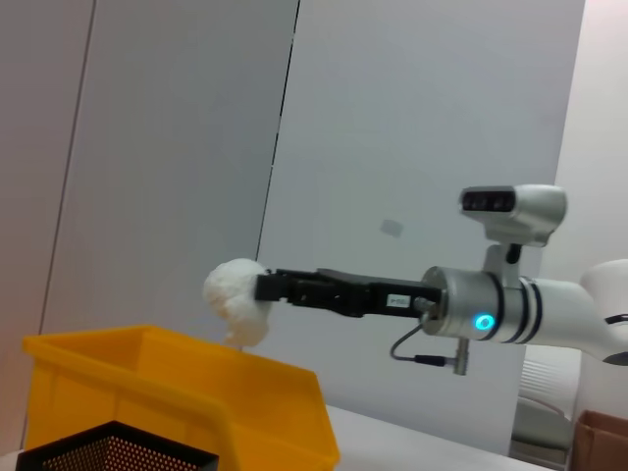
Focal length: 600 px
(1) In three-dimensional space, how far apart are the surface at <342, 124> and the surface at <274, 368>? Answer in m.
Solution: roughly 0.467 metres
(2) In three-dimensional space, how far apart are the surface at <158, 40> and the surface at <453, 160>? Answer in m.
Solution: roughly 0.421 metres
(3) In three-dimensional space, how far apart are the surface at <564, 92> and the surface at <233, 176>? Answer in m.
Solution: roughly 0.446 metres
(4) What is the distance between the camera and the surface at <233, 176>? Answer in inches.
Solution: roughly 31.3 inches
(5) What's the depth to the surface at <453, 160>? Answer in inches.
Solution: roughly 32.4 inches
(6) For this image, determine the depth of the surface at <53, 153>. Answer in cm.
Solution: roughly 51.3 centimetres
